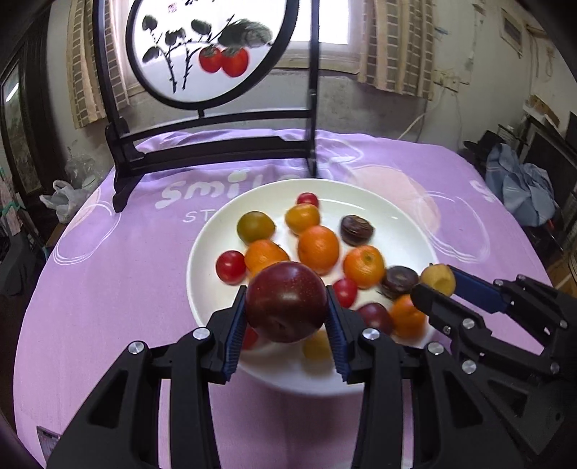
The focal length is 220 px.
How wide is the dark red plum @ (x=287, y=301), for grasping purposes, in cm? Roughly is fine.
About 4 centimeters
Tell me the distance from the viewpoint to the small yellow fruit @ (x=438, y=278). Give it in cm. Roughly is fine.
About 11 centimeters
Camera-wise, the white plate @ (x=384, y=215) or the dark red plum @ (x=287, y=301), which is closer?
The dark red plum
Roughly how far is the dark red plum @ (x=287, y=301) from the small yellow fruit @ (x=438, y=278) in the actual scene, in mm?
About 95 millimeters
